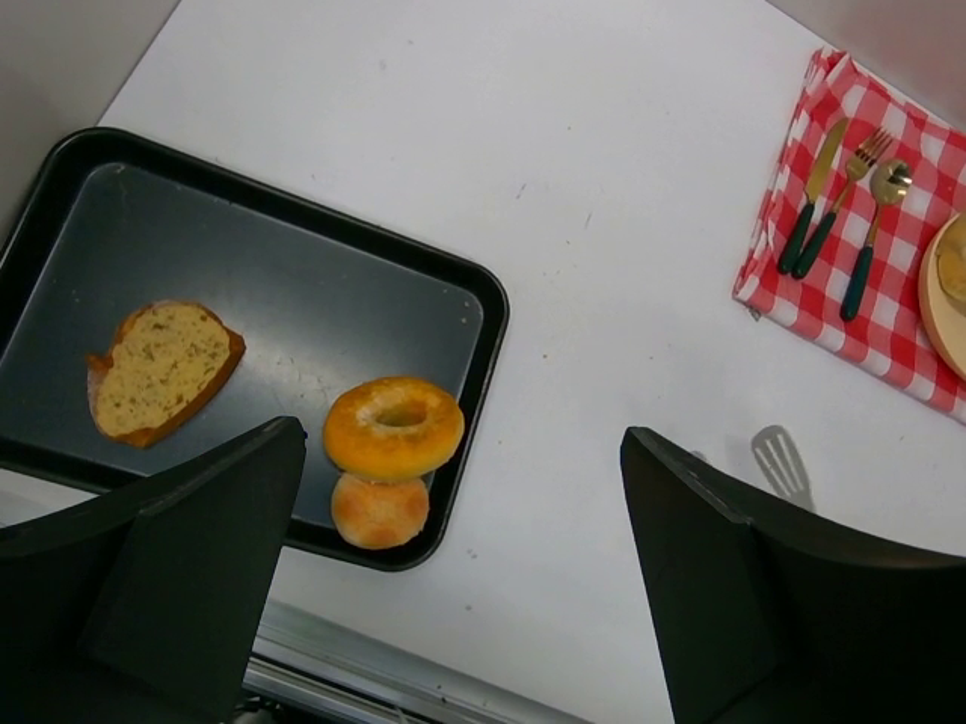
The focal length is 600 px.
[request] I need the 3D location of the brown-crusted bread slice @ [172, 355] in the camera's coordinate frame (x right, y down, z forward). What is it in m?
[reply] (-0.210, -0.008, 0.399)
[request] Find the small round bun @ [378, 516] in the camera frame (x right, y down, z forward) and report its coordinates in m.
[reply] (-0.072, 0.102, 0.406)
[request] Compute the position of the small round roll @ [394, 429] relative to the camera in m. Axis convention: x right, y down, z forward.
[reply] (-0.059, 0.041, 0.395)
